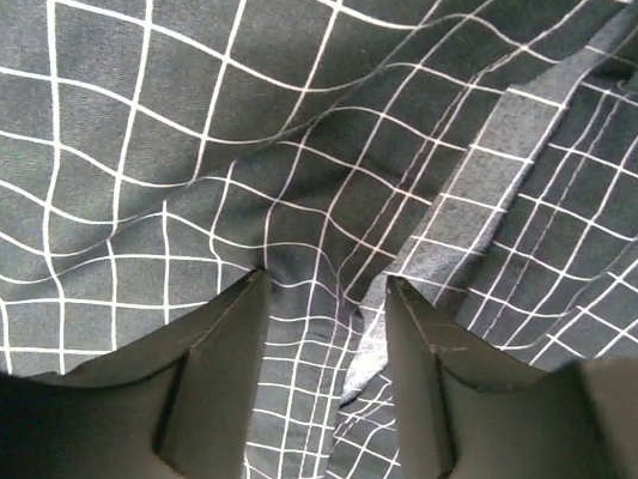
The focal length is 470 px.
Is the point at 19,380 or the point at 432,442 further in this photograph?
the point at 432,442

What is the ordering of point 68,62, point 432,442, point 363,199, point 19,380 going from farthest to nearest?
point 363,199 → point 68,62 → point 432,442 → point 19,380

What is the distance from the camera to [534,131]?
123mm

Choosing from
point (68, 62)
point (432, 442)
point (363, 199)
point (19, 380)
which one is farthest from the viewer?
point (363, 199)

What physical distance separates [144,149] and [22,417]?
73 millimetres

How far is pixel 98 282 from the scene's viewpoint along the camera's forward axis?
0.15 metres

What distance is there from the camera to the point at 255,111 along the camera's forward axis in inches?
4.01

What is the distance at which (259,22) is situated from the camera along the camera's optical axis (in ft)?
0.29

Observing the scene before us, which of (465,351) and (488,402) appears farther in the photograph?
(465,351)

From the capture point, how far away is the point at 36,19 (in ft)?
0.29

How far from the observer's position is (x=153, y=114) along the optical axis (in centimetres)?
10.0

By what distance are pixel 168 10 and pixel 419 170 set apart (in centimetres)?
7.4

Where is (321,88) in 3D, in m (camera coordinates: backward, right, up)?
(-0.100, 0.001, 0.032)

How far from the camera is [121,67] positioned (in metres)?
0.09

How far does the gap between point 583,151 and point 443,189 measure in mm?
39

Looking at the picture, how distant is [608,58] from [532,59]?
0.058ft

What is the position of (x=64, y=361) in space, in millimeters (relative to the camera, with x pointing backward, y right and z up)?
(-165, -87, -42)

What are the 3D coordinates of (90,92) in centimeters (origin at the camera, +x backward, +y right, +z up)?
(-9.7, -4.6, 3.0)

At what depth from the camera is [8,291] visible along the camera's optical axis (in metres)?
0.14

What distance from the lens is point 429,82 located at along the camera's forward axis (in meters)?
0.11

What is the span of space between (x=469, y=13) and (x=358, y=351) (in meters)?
0.12

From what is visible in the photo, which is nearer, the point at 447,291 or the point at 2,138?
the point at 2,138

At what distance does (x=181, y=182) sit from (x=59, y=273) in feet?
0.18
